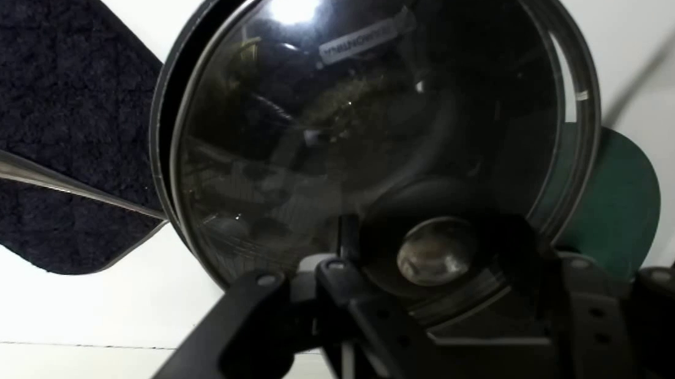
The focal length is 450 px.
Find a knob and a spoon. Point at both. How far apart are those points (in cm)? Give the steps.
Knob: pixel (437, 251), depth ≈ 16.4 cm
Spoon: pixel (56, 180), depth ≈ 28.6 cm
Gap across the image ≈ 22.0 cm
Depth gap = 28.6 - 16.4 = 12.2 cm
Distance = √(gap across the image² + depth gap²) = √(22.0² + 12.2²) = 25.2 cm
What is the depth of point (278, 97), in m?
0.185
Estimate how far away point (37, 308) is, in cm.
33.9
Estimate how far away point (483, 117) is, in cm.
20.2
